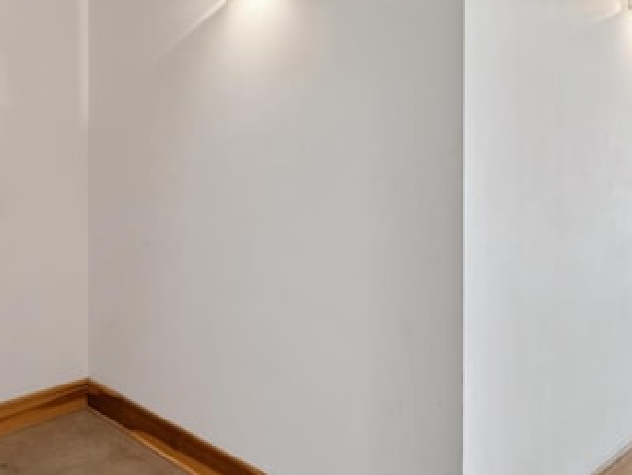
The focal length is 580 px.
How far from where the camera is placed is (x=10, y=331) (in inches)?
120

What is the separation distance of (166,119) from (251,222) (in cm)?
79

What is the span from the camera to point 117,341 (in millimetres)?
3136

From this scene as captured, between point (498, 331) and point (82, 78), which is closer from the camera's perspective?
point (498, 331)

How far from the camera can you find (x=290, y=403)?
2.20 m

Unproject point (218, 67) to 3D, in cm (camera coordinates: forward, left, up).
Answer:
(238, 40, 71)

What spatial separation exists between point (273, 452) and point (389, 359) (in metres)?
0.73

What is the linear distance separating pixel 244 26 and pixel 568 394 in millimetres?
1842

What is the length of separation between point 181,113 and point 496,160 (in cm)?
149

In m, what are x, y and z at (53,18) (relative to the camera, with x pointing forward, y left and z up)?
(3.06, 1.40, 1.17)

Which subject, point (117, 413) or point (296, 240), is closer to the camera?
point (296, 240)

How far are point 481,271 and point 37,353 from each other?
247 centimetres

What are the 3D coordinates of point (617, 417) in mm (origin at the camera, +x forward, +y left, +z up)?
(2471, -1255, -737)

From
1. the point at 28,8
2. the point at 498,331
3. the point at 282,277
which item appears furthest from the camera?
the point at 28,8

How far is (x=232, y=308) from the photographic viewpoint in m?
2.42

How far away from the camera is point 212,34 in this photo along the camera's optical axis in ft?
7.88

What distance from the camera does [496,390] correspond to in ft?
5.94

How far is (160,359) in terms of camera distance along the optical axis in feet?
9.34

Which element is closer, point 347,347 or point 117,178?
point 347,347

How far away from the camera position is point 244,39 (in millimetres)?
2244

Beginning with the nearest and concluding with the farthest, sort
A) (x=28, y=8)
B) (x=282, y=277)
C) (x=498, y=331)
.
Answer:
(x=498, y=331) < (x=282, y=277) < (x=28, y=8)

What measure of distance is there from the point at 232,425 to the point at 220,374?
20 cm

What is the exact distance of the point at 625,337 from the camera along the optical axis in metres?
2.49
